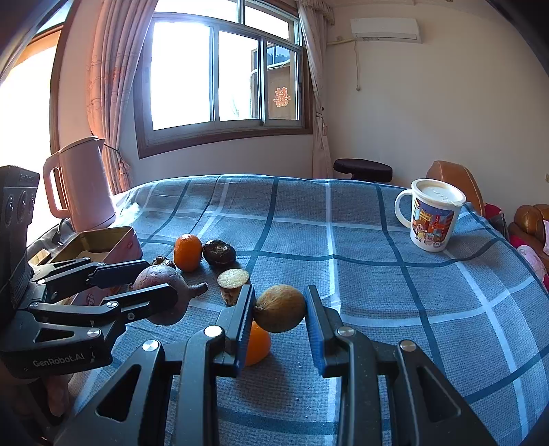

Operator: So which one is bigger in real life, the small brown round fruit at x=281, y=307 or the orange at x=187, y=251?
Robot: the orange
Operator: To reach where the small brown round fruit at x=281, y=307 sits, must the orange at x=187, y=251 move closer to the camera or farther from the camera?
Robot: closer
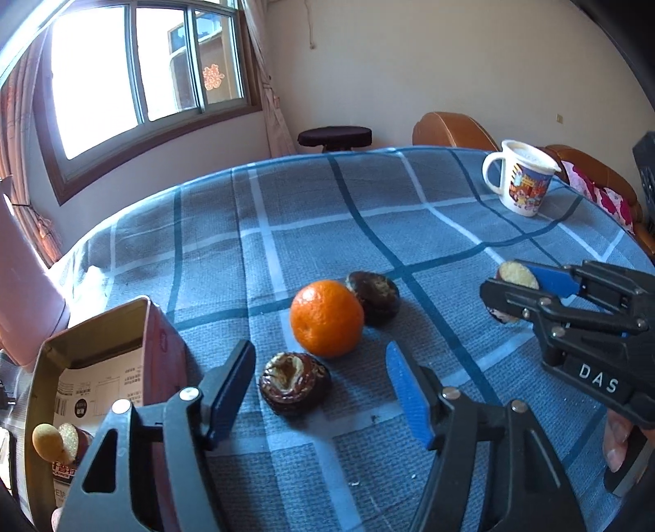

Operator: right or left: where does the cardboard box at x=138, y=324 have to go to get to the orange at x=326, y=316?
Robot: right
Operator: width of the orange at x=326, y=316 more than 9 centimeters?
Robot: nope
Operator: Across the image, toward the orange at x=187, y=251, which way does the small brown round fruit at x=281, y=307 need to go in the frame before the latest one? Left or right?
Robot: left
